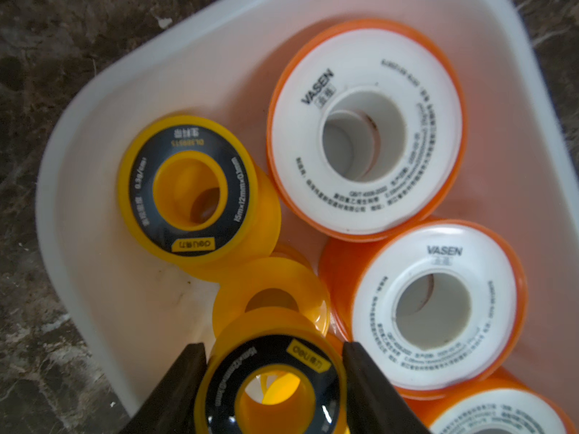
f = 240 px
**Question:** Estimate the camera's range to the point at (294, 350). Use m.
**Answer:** The depth is 0.09 m.

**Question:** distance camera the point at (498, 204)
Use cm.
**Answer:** Around 11 cm.

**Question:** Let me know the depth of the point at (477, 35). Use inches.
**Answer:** I'd estimate 3 in.

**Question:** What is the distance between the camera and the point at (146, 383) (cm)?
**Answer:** It's 8 cm away.

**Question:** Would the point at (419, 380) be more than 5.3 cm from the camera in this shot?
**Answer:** yep

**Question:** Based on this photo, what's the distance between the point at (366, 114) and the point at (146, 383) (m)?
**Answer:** About 0.13 m, straight-line.

